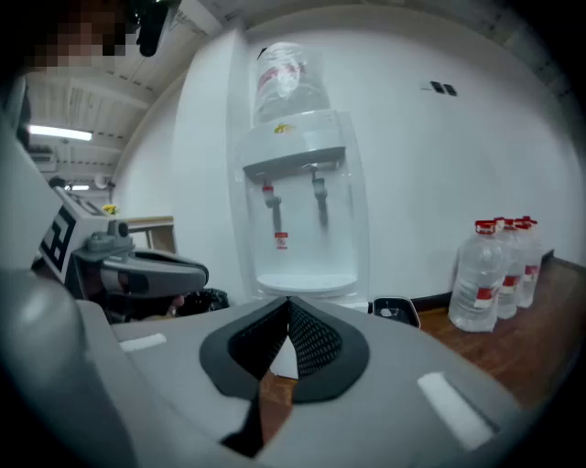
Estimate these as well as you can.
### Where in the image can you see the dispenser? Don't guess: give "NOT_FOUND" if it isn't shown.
x=298, y=211

